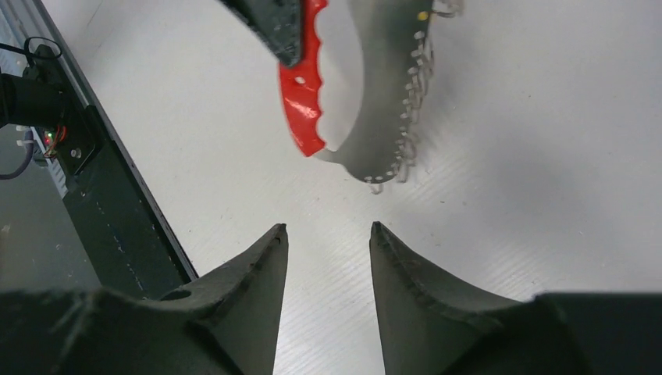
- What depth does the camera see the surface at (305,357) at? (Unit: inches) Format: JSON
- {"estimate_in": 13}
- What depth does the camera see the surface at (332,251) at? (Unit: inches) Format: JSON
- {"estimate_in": 12}
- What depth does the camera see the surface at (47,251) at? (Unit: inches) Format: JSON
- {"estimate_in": 20}
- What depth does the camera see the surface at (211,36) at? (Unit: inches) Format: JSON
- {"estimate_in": 14}
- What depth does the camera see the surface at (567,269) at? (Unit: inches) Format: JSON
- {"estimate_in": 9}
